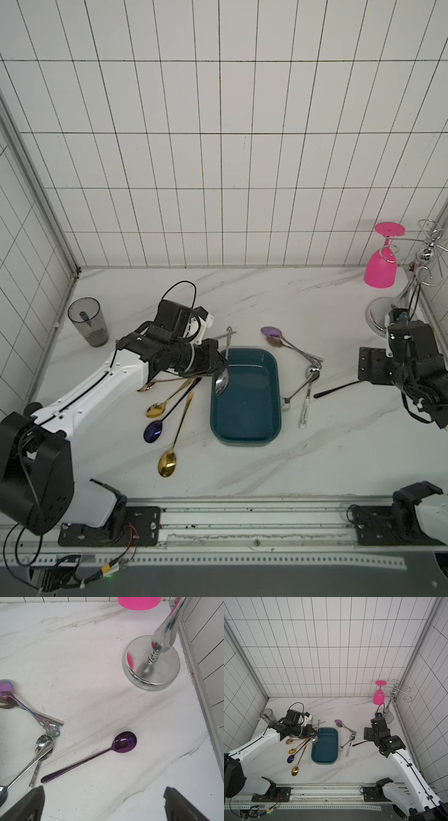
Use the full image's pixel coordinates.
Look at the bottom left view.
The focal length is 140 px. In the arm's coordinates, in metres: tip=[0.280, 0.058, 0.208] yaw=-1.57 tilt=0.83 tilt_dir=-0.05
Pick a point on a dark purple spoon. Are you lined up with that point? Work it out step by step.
Dark purple spoon: at (125, 741)
Spot straight below the gripper: (99, 780)
Error right in the image ~ 0.051 m
Error up in the image ~ 0.071 m
Image right, in the arm's axes = (cos(yaw), sin(yaw)) = (cos(-1.57), sin(-1.57)) = (0.001, -1.000)
Image up, in the arm's axes = (-sin(yaw), cos(yaw)) = (1.000, 0.001)
Move = error right * image right + error up * image up = 0.051 * (0.001, -1.000) + 0.071 * (1.000, 0.001) = (0.071, -0.051) m
Goal = tip + move = (0.280, 0.058) + (0.071, -0.051) = (0.351, 0.007) m
Length of the move = sqrt(0.071**2 + (-0.051)**2) = 0.087 m
Lined up (within 0.02 m)? 0.087 >= 0.02, so no
